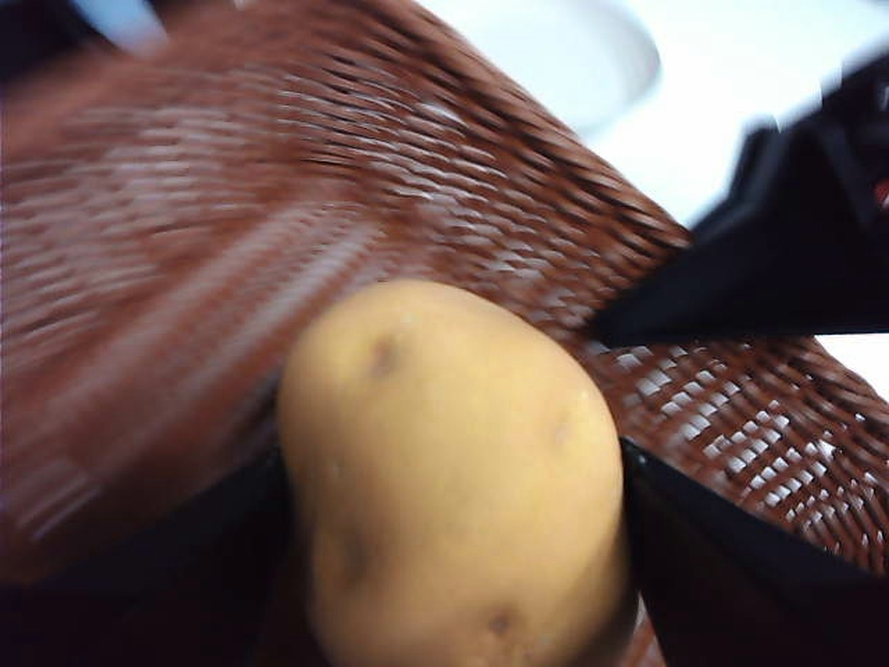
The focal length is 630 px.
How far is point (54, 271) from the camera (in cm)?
20.0
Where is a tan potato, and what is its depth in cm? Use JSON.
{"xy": [459, 474], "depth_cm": 9.1}
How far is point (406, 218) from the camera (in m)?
0.252
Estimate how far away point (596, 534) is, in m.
0.099
